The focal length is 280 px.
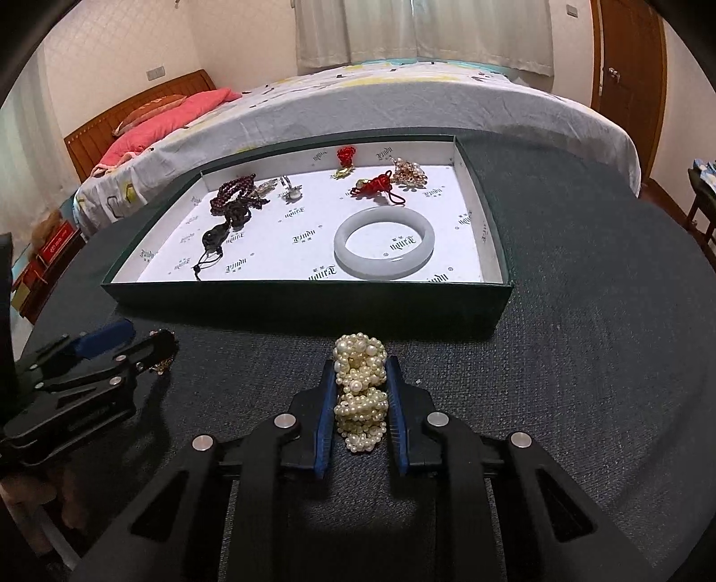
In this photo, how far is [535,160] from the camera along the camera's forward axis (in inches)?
11.22

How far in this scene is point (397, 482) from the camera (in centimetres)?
9.6

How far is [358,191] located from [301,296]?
0.468 ft

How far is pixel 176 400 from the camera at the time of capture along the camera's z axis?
0.431ft

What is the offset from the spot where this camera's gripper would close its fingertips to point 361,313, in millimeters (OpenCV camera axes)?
(-1, -30, 7)

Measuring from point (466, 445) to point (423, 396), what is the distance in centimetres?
2.8

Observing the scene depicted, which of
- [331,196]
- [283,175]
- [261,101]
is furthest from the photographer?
[261,101]

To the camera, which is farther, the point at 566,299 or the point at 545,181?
the point at 545,181

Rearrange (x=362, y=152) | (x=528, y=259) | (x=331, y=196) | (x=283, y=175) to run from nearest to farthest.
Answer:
(x=528, y=259) < (x=331, y=196) < (x=362, y=152) < (x=283, y=175)

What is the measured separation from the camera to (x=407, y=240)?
0.18m

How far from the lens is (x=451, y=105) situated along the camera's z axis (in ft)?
1.17

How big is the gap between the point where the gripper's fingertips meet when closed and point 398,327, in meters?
0.03

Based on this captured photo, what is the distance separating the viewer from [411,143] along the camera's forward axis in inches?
9.66

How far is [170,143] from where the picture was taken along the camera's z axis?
52.2 centimetres

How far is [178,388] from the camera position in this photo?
136mm

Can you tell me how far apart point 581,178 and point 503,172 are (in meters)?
0.13

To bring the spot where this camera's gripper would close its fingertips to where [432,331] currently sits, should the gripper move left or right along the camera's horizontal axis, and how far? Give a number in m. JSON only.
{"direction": "right", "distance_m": 0.036}

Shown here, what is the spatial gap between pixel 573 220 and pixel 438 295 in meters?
0.19

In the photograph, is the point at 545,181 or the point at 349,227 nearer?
the point at 349,227

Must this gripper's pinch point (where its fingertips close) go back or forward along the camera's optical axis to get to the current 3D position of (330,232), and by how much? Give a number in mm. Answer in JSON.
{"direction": "forward", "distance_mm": 75}

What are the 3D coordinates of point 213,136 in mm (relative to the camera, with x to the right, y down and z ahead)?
(-344, -381, 485)

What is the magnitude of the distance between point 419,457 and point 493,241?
12.0 centimetres

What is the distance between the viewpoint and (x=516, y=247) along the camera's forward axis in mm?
172

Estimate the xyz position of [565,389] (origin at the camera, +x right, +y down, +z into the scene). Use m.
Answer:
(0.103, 0.045, 0.105)

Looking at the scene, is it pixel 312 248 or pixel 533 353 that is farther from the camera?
pixel 312 248

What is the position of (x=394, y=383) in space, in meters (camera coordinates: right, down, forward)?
(0.012, 0.030, 0.096)

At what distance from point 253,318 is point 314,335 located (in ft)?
0.14
